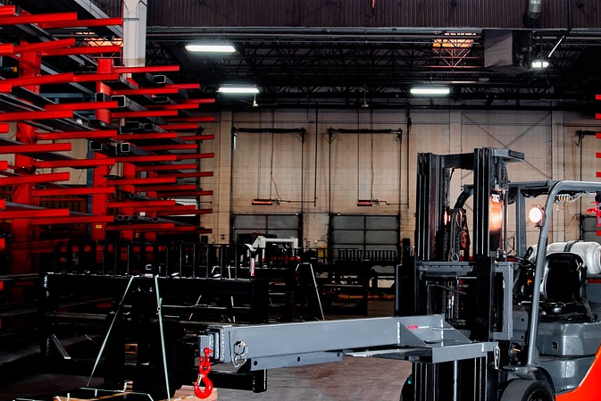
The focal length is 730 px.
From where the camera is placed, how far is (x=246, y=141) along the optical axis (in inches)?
1160

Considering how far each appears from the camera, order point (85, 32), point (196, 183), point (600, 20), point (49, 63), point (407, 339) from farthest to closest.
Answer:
point (196, 183)
point (85, 32)
point (600, 20)
point (49, 63)
point (407, 339)

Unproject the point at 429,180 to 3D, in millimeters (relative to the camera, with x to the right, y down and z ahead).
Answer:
(1323, -200, 7392)

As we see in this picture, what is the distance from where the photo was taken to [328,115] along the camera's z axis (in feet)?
95.8

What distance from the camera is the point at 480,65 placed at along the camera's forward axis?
79.1 feet

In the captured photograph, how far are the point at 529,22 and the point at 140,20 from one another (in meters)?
10.3

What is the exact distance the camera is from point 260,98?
29.2 metres

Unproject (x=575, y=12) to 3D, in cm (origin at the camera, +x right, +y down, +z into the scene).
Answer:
(738, -505, 1892)

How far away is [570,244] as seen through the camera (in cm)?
822

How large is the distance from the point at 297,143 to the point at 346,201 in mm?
3014

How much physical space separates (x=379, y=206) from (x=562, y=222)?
710 centimetres

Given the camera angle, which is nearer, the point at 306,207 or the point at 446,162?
the point at 446,162

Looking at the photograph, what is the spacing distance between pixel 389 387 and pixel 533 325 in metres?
4.04

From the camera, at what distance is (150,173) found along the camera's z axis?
60.4 ft

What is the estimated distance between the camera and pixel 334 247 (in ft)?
93.9

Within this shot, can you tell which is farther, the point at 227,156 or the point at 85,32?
the point at 227,156

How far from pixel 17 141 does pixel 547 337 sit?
985 centimetres

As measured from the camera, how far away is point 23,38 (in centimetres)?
1245

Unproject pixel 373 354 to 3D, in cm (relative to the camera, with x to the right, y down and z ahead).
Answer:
(57, 118, 566)

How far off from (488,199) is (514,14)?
1401cm

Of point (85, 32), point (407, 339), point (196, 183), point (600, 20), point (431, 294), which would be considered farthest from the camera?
point (196, 183)

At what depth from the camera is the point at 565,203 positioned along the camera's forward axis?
26.5ft

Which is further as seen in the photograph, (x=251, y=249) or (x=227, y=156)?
(x=227, y=156)
